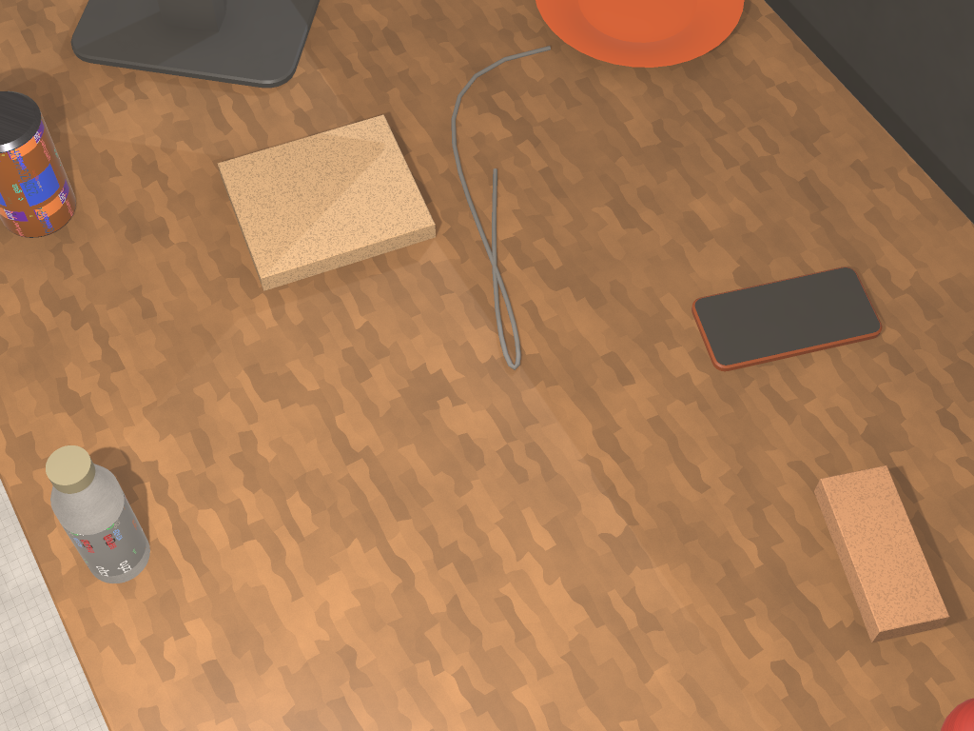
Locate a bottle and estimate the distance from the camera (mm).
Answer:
[96,516], 938 mm

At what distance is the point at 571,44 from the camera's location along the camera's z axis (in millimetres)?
1295

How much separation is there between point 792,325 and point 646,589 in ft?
0.89

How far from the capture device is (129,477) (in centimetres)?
107.5

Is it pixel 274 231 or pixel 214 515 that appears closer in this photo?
pixel 214 515

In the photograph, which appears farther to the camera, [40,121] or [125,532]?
[40,121]

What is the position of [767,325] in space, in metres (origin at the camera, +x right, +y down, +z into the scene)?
(0.235, -0.034, 1.143)

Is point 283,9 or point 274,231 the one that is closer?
point 274,231

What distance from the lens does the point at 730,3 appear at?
1328 mm

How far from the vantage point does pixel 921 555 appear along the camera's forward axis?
101.9cm

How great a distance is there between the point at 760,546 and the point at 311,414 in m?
0.37

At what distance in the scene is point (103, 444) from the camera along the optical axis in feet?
3.58

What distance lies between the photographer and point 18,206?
3.777 feet

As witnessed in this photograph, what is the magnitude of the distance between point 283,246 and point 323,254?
3.6 cm

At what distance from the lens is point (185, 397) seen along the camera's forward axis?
1113 mm

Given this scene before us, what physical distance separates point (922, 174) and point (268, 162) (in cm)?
59.1

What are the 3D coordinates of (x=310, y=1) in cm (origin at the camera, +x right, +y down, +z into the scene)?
(-17.3, -35.6, 133.2)

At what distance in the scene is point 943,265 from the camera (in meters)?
1.19
